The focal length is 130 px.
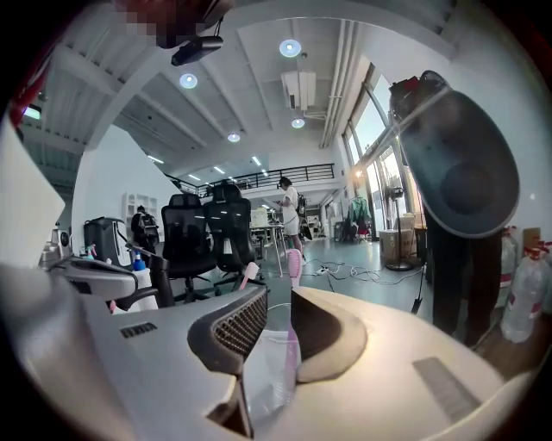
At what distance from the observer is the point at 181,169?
6850 millimetres

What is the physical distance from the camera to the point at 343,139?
4.81m

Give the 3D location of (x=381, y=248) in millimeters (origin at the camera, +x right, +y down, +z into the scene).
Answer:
(1918, 494, 2061)

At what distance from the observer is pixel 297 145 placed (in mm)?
6167

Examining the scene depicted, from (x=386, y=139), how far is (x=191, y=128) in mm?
8305

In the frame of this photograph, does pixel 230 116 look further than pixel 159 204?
Yes

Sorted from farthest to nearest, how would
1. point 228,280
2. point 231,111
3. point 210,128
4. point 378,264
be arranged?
point 210,128
point 231,111
point 378,264
point 228,280

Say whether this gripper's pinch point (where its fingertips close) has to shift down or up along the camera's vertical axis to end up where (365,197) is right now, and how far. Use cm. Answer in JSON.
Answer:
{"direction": "up", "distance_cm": 92.1}

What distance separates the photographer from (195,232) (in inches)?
50.05

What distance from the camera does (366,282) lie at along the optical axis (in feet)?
4.20

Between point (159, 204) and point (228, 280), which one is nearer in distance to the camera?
point (228, 280)

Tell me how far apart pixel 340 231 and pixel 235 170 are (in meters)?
6.42

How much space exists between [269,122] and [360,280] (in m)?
7.41

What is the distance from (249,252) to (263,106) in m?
6.61

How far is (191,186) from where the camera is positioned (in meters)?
7.07

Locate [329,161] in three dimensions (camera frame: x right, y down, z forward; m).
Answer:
(2.559, -3.120, 6.054)

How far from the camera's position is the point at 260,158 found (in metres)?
6.84

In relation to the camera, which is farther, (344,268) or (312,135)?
(312,135)

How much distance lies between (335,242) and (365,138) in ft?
12.29

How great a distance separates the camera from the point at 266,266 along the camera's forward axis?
237.2cm

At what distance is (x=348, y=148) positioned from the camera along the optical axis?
185.40 inches

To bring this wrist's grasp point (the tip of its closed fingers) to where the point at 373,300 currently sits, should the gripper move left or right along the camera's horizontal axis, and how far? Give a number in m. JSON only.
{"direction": "right", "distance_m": 0.866}

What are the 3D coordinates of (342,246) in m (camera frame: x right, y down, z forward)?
(1.848, 0.719, 3.567)

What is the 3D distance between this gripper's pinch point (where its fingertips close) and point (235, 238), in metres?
1.24

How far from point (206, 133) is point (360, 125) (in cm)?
741.6

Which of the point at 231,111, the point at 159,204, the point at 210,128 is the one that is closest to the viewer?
the point at 159,204

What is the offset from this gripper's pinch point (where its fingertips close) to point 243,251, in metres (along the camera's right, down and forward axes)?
(-0.360, 0.239, 1.169)
